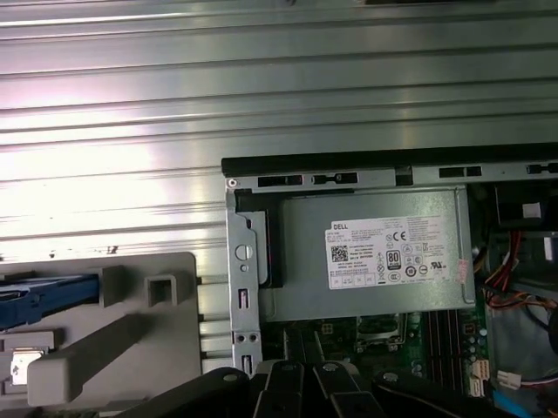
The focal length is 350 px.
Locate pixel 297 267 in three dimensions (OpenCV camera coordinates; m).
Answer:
(0.012, 0.034, 0.216)

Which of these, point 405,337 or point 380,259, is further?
point 405,337

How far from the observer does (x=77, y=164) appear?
0.375m

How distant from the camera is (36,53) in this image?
380 mm

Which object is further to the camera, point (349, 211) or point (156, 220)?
point (156, 220)

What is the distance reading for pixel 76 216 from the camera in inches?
14.65

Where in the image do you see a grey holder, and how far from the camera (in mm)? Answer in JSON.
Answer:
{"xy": [132, 340], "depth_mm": 345}

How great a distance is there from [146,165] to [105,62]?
0.126 metres

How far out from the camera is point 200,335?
366 mm

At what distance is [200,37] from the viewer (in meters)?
0.385

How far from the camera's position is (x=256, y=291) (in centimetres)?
20.1

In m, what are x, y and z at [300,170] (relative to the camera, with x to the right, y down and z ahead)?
(0.013, -0.026, 0.209)

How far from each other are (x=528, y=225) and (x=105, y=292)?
1.156 ft

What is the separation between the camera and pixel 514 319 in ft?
1.213

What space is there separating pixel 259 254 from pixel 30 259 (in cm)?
30.7

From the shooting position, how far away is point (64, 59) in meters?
0.380

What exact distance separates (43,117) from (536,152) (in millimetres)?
457

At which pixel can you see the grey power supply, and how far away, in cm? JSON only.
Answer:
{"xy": [375, 252], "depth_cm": 21.8}

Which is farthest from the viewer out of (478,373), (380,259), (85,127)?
(85,127)

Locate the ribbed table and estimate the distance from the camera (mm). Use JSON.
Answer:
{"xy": [262, 87], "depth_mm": 383}
